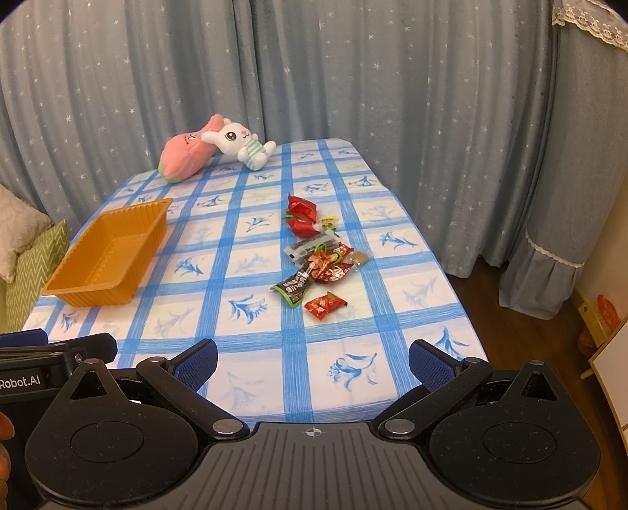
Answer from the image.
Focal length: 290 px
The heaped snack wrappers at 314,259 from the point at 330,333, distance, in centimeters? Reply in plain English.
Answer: The actual distance between the heaped snack wrappers at 314,259 and the point at 330,333 is close to 11.2 centimeters.
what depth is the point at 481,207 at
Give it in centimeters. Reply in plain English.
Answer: From where the picture was taken, the point at 481,207 is about 113.0 centimeters away.
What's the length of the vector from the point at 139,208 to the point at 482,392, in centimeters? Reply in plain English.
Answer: A straight line from the point at 139,208 to the point at 482,392 would be 65.5 centimeters long.
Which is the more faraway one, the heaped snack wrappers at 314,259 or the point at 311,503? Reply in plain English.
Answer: Comparing the heaped snack wrappers at 314,259 with the point at 311,503, the object at greater depth is the heaped snack wrappers at 314,259.
